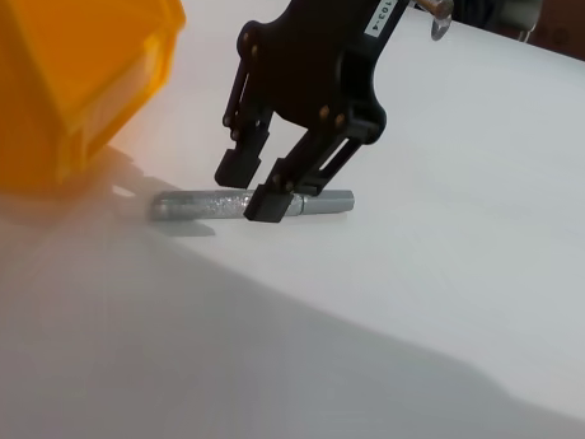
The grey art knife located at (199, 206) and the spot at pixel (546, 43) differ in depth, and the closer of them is the grey art knife located at (199, 206).
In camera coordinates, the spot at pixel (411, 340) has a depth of 14 in.
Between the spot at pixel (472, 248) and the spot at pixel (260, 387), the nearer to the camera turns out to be the spot at pixel (260, 387).
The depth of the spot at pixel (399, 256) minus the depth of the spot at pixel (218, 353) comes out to 3 in.
